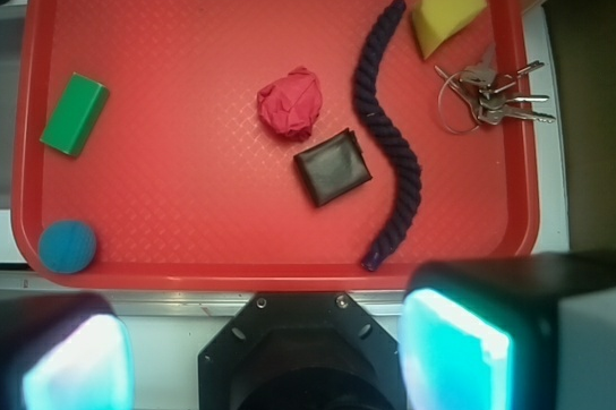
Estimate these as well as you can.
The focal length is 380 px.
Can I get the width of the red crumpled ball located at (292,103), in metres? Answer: 0.049
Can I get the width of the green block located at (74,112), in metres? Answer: 0.035
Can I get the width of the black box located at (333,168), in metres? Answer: 0.048
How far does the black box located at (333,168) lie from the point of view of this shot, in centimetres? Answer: 27.8
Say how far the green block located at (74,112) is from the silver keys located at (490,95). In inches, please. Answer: 13.1
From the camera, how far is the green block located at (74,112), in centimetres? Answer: 28.6
